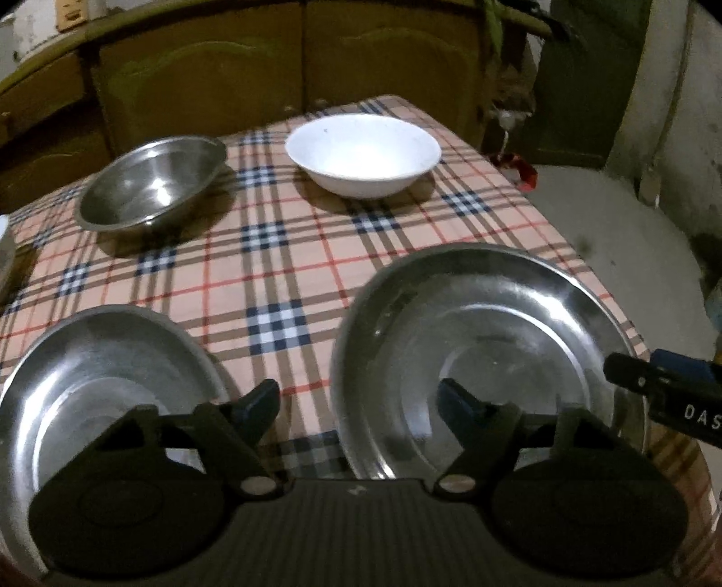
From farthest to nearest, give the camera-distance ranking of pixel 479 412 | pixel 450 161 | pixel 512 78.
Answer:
1. pixel 512 78
2. pixel 450 161
3. pixel 479 412

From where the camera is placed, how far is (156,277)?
245mm

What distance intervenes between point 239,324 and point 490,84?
70.6 cm

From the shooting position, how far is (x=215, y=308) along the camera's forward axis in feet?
0.752

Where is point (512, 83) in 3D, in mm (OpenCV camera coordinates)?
(415, -611, 693)

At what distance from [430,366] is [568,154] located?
1864mm

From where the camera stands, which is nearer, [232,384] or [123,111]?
[232,384]

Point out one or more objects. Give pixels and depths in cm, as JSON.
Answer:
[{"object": "steel bowl", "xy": [149, 185], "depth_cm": 31.0}, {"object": "white bowl", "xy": [363, 153], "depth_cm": 35.2}, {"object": "plaid tablecloth", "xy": [280, 252], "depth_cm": 27.0}]

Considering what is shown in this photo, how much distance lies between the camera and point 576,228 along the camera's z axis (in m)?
1.123

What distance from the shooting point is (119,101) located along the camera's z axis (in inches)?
15.77

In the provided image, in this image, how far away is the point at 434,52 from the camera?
493 mm

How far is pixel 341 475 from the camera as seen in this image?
161 mm

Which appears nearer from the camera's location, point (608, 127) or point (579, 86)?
point (579, 86)

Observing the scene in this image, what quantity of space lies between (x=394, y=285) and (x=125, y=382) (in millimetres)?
191

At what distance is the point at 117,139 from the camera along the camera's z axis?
1.487 feet

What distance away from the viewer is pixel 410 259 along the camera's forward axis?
218 mm

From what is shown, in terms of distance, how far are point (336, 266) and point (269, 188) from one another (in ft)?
0.451

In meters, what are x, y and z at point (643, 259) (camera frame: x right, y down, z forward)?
(1.241, -0.213, 1.070)
